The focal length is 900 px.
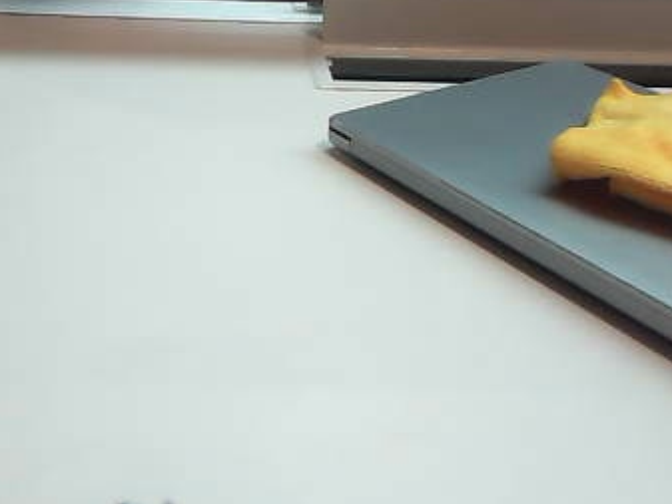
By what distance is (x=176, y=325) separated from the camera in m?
0.400

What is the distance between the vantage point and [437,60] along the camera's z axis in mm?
748

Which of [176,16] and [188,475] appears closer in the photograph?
[188,475]

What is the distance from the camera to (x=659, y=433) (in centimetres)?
37.1

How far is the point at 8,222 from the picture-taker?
1.516 ft

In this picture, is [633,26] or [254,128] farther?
[633,26]

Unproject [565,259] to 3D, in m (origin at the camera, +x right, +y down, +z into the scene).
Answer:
(0.107, 0.003, 0.444)

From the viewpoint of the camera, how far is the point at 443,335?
411mm

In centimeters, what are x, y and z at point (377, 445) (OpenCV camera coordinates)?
(1.5, 7.2, 34.8)

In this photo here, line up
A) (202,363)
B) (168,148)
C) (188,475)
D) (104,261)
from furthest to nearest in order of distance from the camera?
(168,148) → (104,261) → (202,363) → (188,475)

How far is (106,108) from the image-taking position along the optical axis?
602 millimetres

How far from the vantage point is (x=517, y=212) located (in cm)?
47.4

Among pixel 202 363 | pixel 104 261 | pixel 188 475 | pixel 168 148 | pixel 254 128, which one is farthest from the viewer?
pixel 254 128

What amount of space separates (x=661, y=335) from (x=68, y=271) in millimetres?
273

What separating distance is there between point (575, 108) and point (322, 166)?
0.179m

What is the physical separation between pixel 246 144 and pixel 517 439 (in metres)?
0.281

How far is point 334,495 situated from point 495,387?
0.093 meters

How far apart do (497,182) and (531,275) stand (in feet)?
0.211

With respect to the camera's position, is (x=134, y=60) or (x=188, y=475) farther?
(x=134, y=60)

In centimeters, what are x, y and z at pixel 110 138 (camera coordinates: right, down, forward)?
(-14.3, -7.2, 56.1)

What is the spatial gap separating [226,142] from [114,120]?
81mm

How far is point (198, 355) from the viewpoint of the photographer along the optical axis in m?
0.383

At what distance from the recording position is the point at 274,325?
40.6 cm
